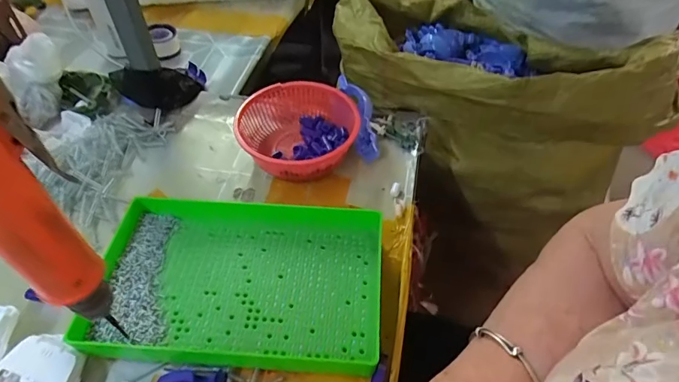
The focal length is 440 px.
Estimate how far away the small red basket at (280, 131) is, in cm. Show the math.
Edge pixels: (232, 130), (359, 130)
Physical span: about 14.5 cm
Span in the image = 359 - 232 = 127 px
Distance = focal length * physical span / span in the image = 440 * 14.5 / 127 = 50.2 cm
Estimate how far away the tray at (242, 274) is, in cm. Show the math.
Edge pixels: (64, 336), (378, 354)
Physical span: about 28.0 cm
Span in the image = sqrt((378 - 64)^2 + (354 - 336)^2) = 315 px
Distance = focal length * physical span / span in the image = 440 * 28.0 / 315 = 39.1 cm
